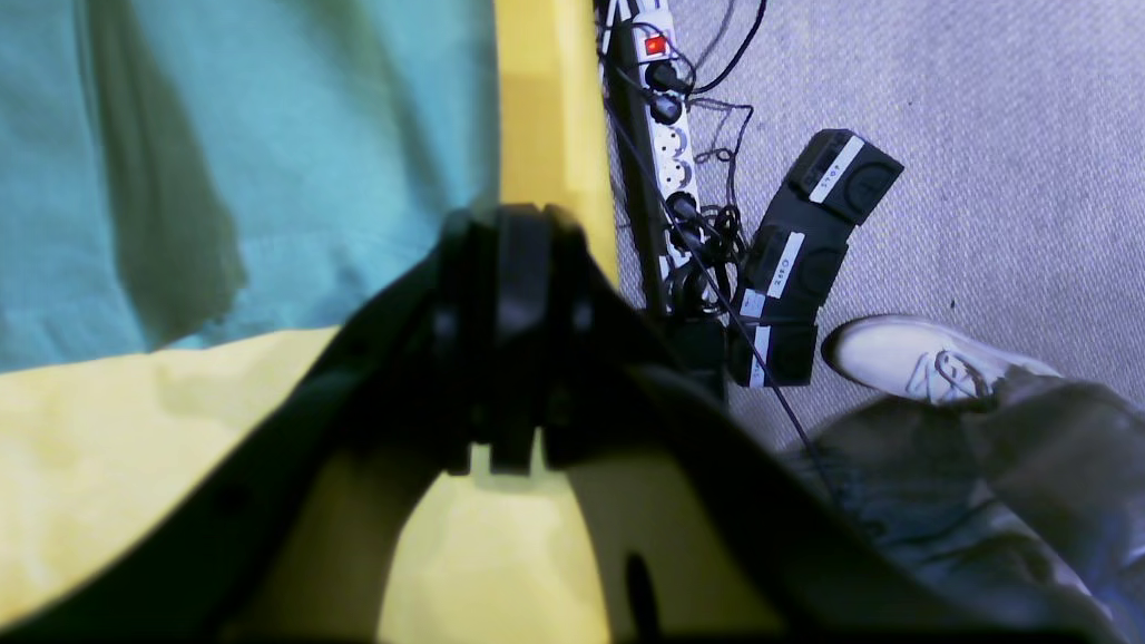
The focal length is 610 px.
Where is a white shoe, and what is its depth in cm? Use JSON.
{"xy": [922, 362], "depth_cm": 86.9}
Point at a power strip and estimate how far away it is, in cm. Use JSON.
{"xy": [669, 144], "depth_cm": 83.9}
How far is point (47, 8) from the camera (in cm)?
14.2
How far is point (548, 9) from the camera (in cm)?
14.0
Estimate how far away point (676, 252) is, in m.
0.883
